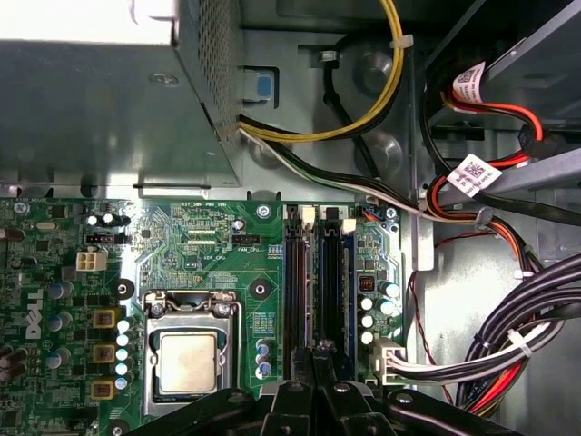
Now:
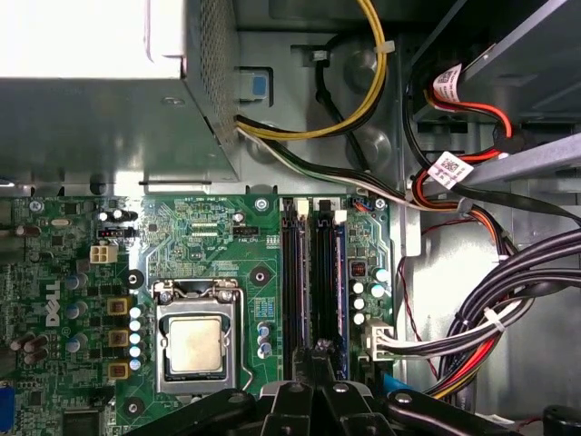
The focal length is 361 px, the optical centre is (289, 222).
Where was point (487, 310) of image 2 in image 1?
[511, 332]
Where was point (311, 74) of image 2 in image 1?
[319, 75]
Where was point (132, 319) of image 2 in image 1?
[120, 333]
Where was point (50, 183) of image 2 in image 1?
[38, 184]
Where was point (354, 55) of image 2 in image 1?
[364, 57]
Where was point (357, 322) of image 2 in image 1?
[365, 341]
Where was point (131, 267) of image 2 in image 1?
[121, 276]
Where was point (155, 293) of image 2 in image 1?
[146, 305]
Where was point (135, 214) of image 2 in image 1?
[128, 219]
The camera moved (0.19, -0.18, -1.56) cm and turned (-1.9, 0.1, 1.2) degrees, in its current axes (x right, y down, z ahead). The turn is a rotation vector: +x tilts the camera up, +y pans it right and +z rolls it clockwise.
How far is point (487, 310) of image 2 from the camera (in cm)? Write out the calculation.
Same point in image 1: (511, 332)
Lens distortion: small
With the camera's turn undone = (511, 332) rotated by (1.9, -0.1, -1.2) degrees = (510, 314)
Shift in x = 510 - 487 = 23 px
Pixels from centre = 510 - 289 = 221 px
Depth = (focal length * move right - pixels from centre * move ahead) / shift = (361 * 0.19 - 221 * (-1.56)) / 23 = (68.59 - (-344.76)) / 23 = 413.35 / 23 = 18.0 cm
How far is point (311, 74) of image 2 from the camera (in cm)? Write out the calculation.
Same point in image 1: (319, 75)
Lens distortion: small
With the camera's turn undone = (319, 75) rotated by (1.9, -0.1, -1.2) degrees = (316, 60)
Shift in y = 60 - 74 = -14 px
Pixels from centre = 60 - 222 = -162 px
Depth = (focal length * move down - pixels from centre * move ahead) / shift = (361 * (-0.18) - (-162) * (-1.56)) / (-14) = (-64.98 - 252.72) / (-14) = -317.7 / (-14) = 22.7 cm
